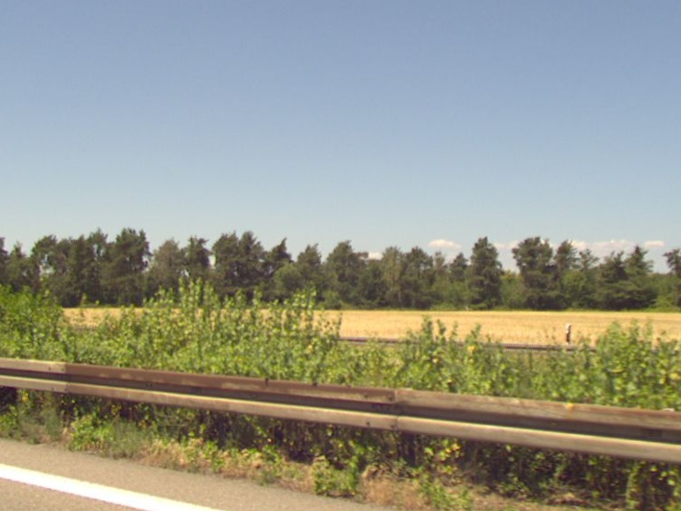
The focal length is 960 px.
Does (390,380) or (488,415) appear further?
(390,380)

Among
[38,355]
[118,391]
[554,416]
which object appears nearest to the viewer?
[554,416]

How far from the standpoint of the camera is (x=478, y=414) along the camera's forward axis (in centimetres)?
661

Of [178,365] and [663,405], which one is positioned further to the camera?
[178,365]

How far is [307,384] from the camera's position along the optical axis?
7.37m

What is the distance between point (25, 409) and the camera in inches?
451

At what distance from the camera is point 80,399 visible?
10.4 metres

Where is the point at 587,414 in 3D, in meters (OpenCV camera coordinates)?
(1.53, 0.97, 6.07)

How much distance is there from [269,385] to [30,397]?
4815 mm

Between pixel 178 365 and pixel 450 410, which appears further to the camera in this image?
pixel 178 365

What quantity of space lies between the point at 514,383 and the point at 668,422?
1819 millimetres

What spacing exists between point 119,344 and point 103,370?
5.02ft

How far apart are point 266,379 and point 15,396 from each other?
384cm

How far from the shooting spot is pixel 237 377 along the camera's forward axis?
27.0 ft

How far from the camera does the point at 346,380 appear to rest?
741 centimetres

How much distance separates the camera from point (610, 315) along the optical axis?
7609mm

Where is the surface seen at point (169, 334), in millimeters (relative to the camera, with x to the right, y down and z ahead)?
(-1860, 837, 10275)

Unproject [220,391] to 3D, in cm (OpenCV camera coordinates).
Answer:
(-103, 113, 810)

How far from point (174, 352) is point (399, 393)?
402 cm

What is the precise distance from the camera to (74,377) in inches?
369

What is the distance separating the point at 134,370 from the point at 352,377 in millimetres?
2446

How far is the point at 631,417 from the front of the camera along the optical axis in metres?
5.89

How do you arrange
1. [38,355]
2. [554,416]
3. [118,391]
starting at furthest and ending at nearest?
1. [38,355]
2. [118,391]
3. [554,416]
